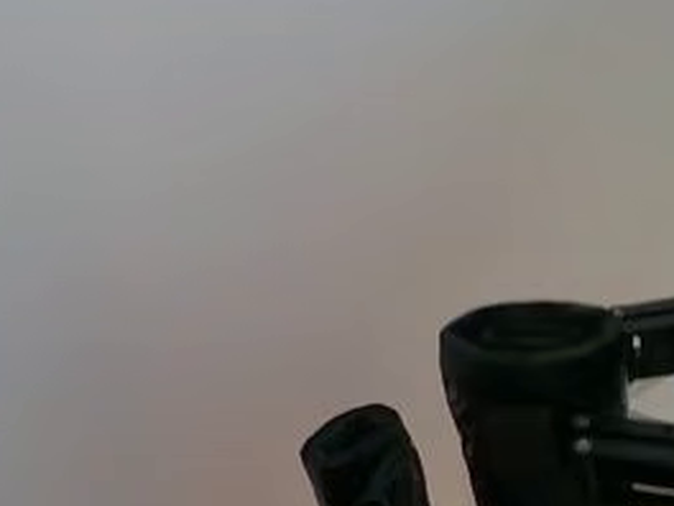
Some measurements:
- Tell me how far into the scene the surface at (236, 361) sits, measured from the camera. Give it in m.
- Roughly 0.538 m
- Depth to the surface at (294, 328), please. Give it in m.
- Roughly 0.554 m
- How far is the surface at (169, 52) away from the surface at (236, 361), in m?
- Roughly 0.162 m
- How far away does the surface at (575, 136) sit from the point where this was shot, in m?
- Roughly 0.633 m
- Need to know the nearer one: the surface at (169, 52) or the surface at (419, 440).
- The surface at (169, 52)
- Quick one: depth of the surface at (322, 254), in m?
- Roughly 0.558 m
